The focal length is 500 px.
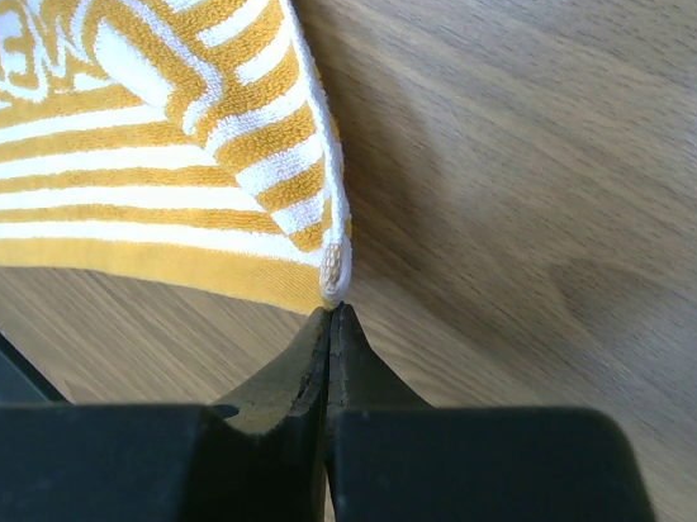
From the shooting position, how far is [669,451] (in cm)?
14.5

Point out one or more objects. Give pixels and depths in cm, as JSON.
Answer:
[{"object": "towel", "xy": [136, 160], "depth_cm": 20.2}]

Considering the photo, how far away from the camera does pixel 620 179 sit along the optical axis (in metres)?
0.127

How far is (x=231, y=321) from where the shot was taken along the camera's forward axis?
8.54 inches

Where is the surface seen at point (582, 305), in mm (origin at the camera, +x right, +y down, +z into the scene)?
(67, 13, 143)

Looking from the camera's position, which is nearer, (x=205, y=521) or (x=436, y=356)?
(x=205, y=521)

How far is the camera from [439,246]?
0.158m

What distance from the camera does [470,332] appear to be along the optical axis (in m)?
0.163

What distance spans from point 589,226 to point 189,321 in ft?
0.566

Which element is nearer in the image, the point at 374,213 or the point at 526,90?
the point at 526,90

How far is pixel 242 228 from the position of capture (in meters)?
0.188

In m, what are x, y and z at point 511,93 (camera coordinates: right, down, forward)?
(0.044, -0.045, 0.132)

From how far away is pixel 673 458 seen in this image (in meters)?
0.145

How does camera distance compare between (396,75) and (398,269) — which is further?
(398,269)

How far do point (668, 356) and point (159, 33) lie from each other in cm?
18.0

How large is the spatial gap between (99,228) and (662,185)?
0.717 feet

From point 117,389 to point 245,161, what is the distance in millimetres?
188

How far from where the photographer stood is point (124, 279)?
9.63 inches
